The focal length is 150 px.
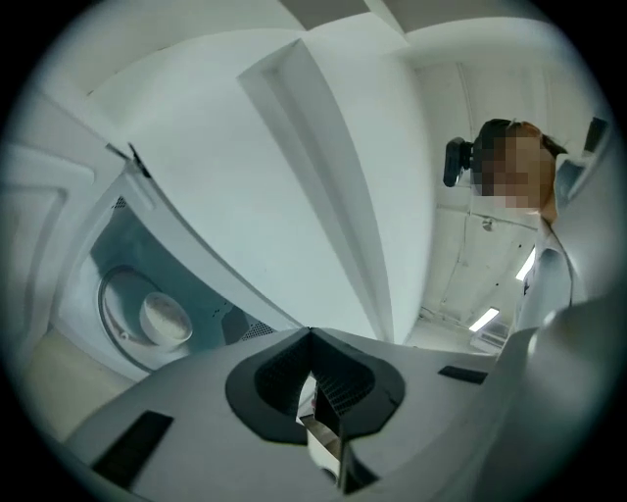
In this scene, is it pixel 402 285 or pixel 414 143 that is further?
pixel 402 285

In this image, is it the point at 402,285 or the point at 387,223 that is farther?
the point at 402,285

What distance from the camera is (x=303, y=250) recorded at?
0.575 m

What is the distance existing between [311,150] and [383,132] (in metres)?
0.324

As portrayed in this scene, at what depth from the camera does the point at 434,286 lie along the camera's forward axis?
2.573 meters

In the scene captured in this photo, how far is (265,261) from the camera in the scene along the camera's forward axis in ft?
1.591

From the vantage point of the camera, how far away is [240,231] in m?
0.408

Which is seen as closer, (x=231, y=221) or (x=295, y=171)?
(x=231, y=221)

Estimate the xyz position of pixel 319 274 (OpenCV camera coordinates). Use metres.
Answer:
(0.035, 0.106, 0.670)

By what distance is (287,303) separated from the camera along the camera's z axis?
59.1 cm

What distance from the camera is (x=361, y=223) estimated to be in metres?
0.650

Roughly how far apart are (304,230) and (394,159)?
0.547 metres

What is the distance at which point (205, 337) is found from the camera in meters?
0.279

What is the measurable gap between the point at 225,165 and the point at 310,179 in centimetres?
29.0

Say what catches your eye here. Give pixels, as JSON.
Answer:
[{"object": "turntable", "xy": [120, 289]}, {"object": "white bowl", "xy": [164, 317]}]

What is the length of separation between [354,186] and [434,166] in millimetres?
1483

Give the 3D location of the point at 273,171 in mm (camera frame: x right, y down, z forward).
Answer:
(-120, -250, 423)

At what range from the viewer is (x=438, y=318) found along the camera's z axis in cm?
305.4
